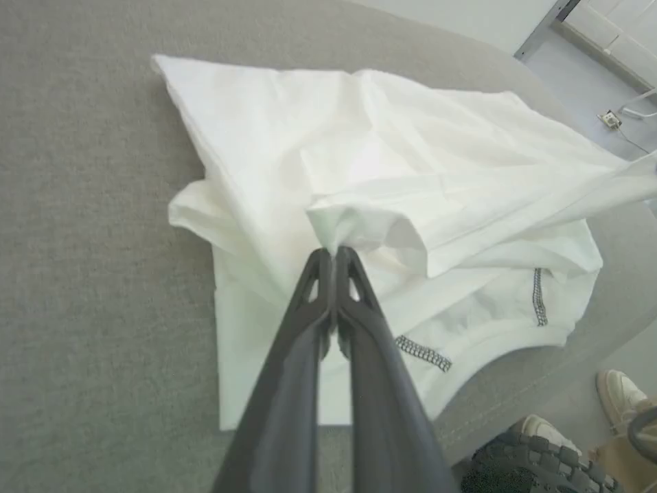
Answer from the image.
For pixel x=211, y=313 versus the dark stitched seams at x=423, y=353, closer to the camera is pixel x=211, y=313.
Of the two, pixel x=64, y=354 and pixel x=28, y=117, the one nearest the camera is pixel x=64, y=354.
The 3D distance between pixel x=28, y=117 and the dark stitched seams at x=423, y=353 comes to 26.2 cm.
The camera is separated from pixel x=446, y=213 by 19.6 cm.
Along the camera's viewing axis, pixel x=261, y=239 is 15.0 cm out.
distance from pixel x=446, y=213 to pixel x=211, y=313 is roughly 14.1 cm
